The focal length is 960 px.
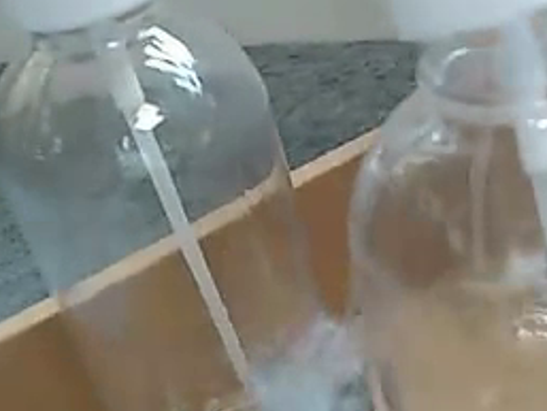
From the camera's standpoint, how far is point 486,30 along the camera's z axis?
94mm

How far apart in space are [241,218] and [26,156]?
3.3cm

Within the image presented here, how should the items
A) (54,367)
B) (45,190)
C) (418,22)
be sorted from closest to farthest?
(418,22) < (45,190) < (54,367)

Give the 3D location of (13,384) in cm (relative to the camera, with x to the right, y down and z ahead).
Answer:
(-4.9, 3.4, 19.0)

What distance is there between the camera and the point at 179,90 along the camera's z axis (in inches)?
5.78

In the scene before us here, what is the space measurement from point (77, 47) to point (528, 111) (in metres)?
0.067

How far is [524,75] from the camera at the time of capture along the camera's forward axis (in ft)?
0.316

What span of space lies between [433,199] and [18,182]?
7.1 cm

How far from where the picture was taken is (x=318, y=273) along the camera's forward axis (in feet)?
0.725

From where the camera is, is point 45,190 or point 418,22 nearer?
point 418,22

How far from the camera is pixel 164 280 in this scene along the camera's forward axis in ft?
0.517

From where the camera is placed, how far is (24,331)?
0.188 metres

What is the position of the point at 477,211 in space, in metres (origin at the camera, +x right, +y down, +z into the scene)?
(0.023, 0.001, 0.106)

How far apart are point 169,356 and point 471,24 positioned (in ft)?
0.313

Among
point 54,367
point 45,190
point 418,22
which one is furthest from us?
point 54,367

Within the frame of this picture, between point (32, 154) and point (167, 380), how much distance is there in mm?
50

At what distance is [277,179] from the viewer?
0.163m

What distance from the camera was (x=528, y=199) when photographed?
0.339 feet

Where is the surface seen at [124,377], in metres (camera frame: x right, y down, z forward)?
(-0.026, 0.031, 0.175)

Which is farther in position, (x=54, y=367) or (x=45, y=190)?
(x=54, y=367)

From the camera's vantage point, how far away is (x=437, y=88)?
0.103m
